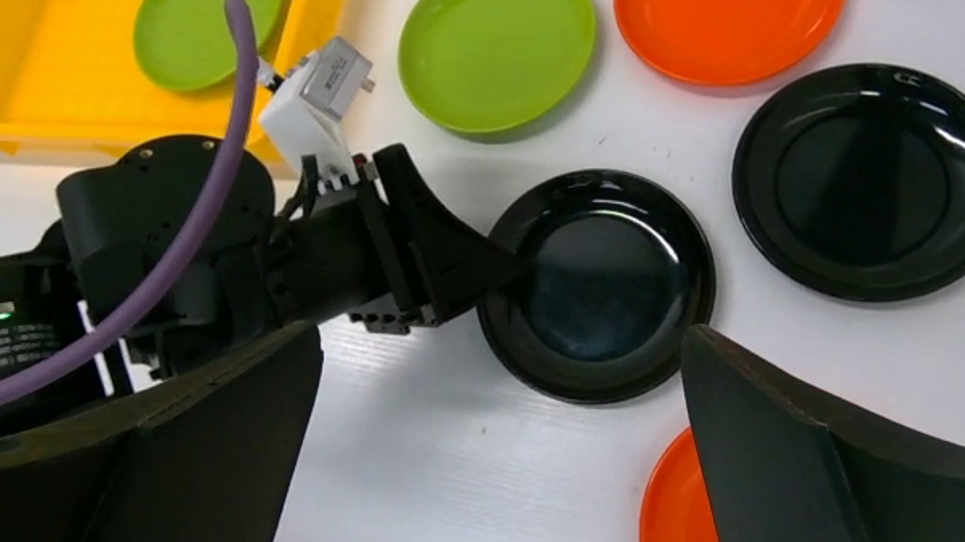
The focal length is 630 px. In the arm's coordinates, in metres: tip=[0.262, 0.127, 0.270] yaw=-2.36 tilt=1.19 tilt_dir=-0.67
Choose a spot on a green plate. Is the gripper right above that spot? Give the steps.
Green plate: at (499, 40)
Where the gripper would land: (630, 410)
Error right in the image ~ -0.084 m
Error up in the image ~ 0.271 m
Image right, in the arm's axes = (cos(yaw), sin(yaw)) = (cos(-2.36), sin(-2.36)) = (-0.710, -0.704)
Image up, in the arm's axes = (-sin(yaw), cos(yaw)) = (0.704, -0.710)
Move = error right * image right + error up * image up = -0.084 * (-0.710, -0.704) + 0.271 * (0.704, -0.710) = (0.250, -0.133) m
Target = tip + move = (0.262, 0.127) + (0.250, -0.133) = (0.512, -0.006) m
Length of the move = sqrt(0.250**2 + (-0.133)**2) = 0.283 m
Lined up (within 0.02 m)? 0.283 >= 0.02, so no
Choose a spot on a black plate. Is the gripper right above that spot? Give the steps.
Black plate: at (872, 177)
Where the gripper would land: (630, 410)
Error right in the image ~ 0.153 m
Error up in the image ~ 0.134 m
Image right, in the arm's axes = (cos(yaw), sin(yaw)) = (cos(-2.36), sin(-2.36)) = (-0.710, -0.704)
Image up, in the arm's axes = (-sin(yaw), cos(yaw)) = (0.704, -0.710)
Move = error right * image right + error up * image up = 0.153 * (-0.710, -0.704) + 0.134 * (0.704, -0.710) = (-0.014, -0.203) m
Target = tip + move = (0.262, 0.127) + (-0.014, -0.203) = (0.248, -0.076) m
Length of the move = sqrt((-0.014)**2 + (-0.203)**2) = 0.203 m
Lined up (within 0.02 m)? 0.203 >= 0.02, so no
